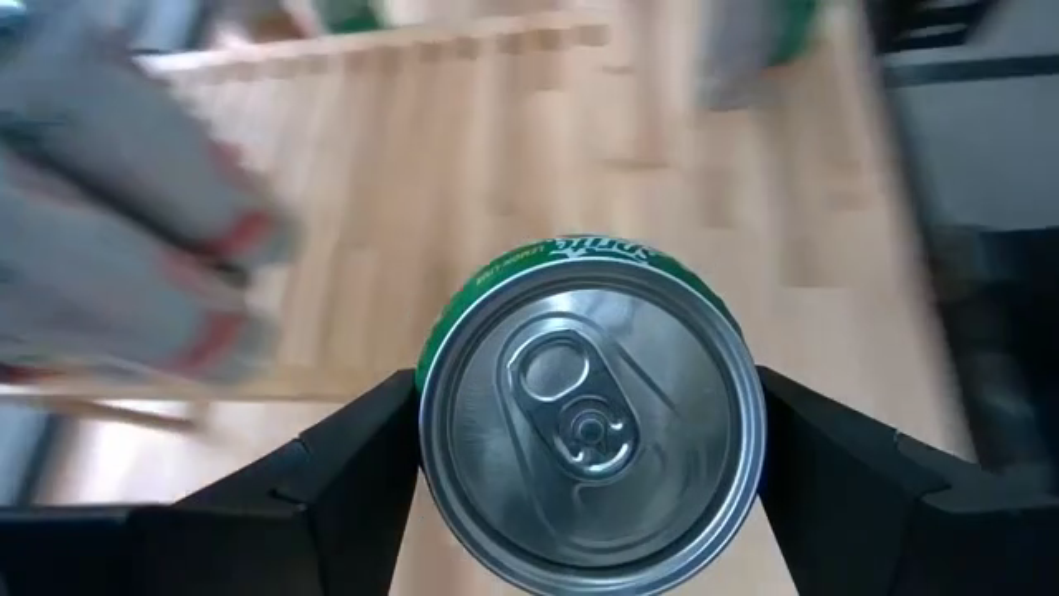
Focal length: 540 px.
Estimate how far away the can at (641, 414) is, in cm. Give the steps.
True size ≈ 5.9 cm
Edge pixels: (421, 414), (763, 414)
Apparent size = 763 - 421 = 342 px
Distance = focal length · true size / apparent size = 540 · 5.9 / 342 = 9.3 cm
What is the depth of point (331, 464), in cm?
6.8
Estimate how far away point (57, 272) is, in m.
0.179
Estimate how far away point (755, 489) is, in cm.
9.1
